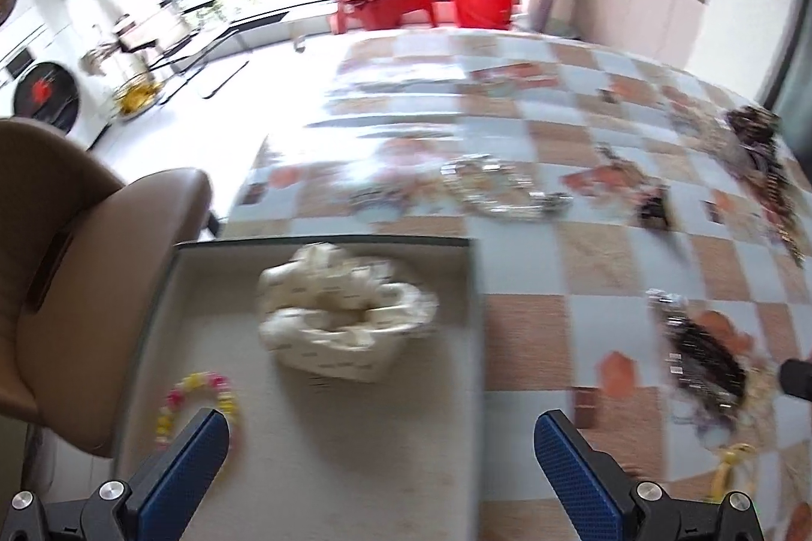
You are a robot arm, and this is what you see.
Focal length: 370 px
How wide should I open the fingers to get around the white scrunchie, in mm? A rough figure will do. around 87 millimeters
